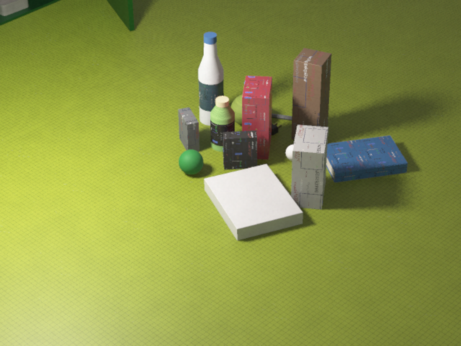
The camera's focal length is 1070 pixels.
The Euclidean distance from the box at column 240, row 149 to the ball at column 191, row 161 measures 0.12 m.
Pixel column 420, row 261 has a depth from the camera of 2.18 m.
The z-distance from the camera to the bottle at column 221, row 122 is 2.46 m.
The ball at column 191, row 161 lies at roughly 2.40 m from the camera.
